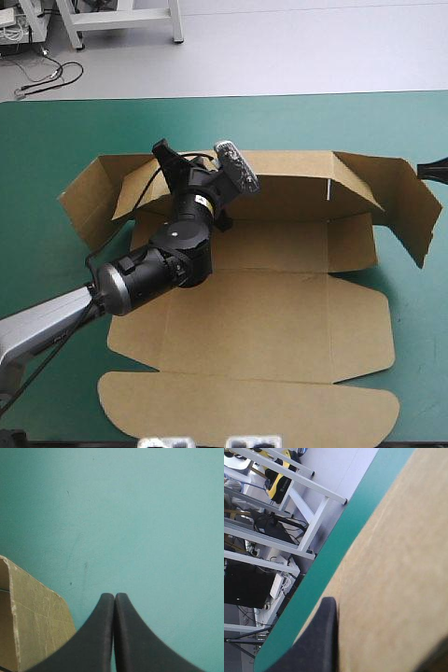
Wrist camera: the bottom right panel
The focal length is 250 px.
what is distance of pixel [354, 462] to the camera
Roughly 2137 millimeters
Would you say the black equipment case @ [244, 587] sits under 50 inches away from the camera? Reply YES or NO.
NO
